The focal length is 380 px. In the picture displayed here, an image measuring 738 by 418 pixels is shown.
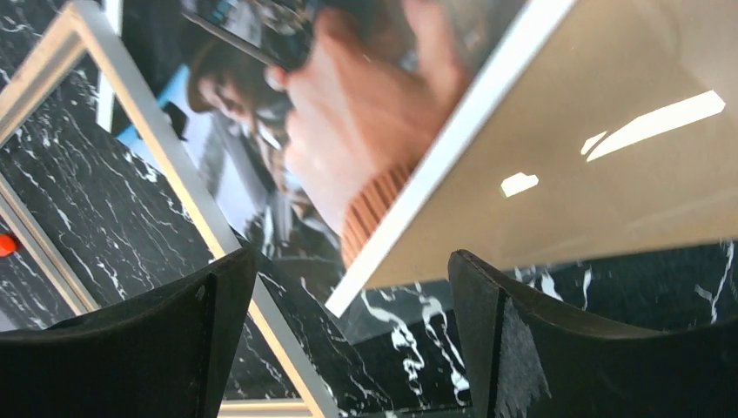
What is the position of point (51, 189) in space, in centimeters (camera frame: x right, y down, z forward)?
(-37.5, -2.8, 44.0)

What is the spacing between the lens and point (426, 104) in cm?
23.0

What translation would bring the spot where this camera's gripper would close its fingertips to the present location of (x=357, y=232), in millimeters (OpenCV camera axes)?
(-2, -3, 139)

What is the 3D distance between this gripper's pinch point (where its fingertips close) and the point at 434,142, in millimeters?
119

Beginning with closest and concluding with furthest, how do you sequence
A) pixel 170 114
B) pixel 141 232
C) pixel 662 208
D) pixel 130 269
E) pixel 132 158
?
pixel 662 208 < pixel 170 114 < pixel 132 158 < pixel 141 232 < pixel 130 269

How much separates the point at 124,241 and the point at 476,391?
441mm

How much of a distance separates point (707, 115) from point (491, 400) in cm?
18.3

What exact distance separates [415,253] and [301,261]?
105 millimetres

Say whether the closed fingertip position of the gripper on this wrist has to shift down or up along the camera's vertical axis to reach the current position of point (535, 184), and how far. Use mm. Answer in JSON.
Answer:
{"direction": "up", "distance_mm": 35}

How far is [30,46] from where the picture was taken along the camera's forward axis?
0.354 meters

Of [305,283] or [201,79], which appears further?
[305,283]

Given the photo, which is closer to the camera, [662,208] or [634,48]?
[634,48]

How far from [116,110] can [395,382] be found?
0.360 m

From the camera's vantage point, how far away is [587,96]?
197 millimetres

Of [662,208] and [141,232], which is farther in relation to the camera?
[141,232]

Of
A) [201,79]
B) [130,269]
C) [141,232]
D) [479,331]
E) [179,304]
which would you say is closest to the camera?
[179,304]

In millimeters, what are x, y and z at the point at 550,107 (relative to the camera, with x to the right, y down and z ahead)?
(99, -58, 206)

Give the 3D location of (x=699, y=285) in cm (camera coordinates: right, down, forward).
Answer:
(19.2, 4.2, 21.7)

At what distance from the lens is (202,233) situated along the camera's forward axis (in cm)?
33.7

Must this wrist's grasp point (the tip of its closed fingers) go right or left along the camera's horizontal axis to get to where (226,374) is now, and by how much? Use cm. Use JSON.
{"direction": "left", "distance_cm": 3.8}

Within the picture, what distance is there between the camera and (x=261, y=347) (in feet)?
1.334

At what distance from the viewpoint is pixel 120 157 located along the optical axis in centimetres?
36.7

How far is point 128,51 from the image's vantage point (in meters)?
0.305

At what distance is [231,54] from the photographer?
0.267 m

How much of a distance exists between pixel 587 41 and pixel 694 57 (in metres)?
0.047

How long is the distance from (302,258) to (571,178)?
0.212 metres

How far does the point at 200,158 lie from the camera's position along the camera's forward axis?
323 mm
